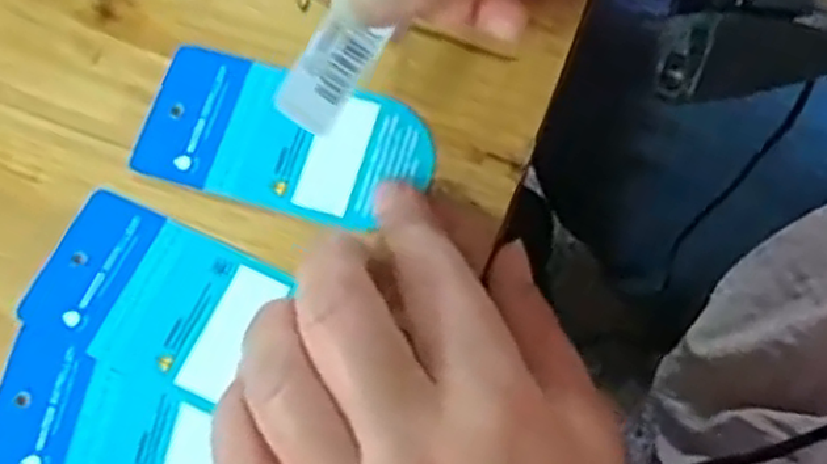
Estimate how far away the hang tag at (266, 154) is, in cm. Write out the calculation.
Endpoints: (151, 104), (431, 180)
Physical size: about 9.4 cm
Size in pixels = sqrt((431 - 151)^2 + (180 - 104)^2) = 290 px
Focal length: about 910 px
Distance from the camera = focal length * physical size / size in pixels = 910 * 9.4 / 290 = 29.5 cm
